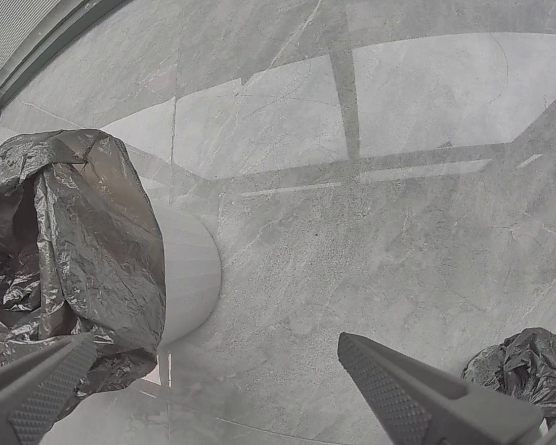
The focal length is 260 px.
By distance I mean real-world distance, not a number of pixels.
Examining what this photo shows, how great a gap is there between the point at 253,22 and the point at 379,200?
0.334m

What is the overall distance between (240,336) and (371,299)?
0.528 feet

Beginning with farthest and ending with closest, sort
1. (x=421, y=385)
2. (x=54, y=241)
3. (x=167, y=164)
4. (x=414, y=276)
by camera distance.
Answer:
1. (x=167, y=164)
2. (x=414, y=276)
3. (x=54, y=241)
4. (x=421, y=385)

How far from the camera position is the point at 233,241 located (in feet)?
1.083

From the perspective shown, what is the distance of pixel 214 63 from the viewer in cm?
36.8

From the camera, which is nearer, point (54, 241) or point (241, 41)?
point (54, 241)

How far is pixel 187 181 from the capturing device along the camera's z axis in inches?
14.07

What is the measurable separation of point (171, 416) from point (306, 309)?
0.892 ft

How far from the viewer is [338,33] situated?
31.5 cm

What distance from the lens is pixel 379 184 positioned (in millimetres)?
292

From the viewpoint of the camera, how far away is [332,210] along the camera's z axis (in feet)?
0.995

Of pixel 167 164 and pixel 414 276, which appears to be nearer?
pixel 414 276

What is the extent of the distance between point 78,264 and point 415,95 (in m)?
0.361

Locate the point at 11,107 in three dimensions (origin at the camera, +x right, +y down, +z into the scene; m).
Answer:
(-1.113, -0.499, 0.677)

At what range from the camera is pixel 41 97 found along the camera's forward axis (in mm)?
568

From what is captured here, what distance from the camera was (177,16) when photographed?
0.413 m

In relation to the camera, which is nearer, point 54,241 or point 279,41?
point 54,241

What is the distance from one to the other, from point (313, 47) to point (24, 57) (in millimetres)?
1143

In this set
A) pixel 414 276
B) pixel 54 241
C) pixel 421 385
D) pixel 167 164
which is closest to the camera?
pixel 421 385

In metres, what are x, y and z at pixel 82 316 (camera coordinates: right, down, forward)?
(-0.092, 0.048, 0.099)

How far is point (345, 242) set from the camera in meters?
0.296

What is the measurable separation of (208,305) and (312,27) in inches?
16.15

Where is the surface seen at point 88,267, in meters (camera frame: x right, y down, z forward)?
(-0.093, 0.024, 0.107)
